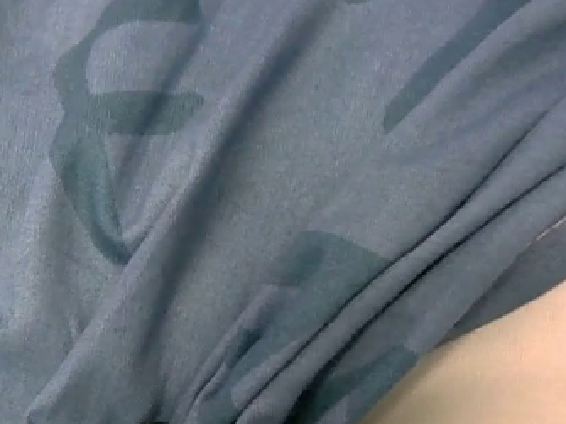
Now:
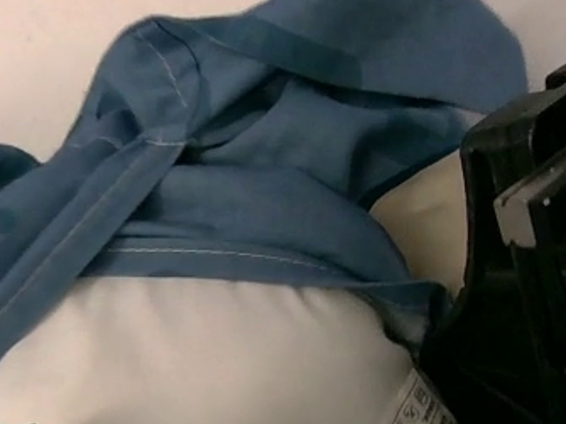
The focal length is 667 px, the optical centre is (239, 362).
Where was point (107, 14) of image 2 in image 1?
out of view
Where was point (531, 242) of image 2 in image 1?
moved
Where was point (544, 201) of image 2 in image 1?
moved
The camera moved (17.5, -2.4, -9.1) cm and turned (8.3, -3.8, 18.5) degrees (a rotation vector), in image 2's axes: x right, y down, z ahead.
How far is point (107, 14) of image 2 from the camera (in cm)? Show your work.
In image 1: out of view, so can't triangulate
Depth ~ 36.1 cm
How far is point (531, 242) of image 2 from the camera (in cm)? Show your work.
In image 1: it moved, so can't triangulate
Depth ~ 11.6 cm
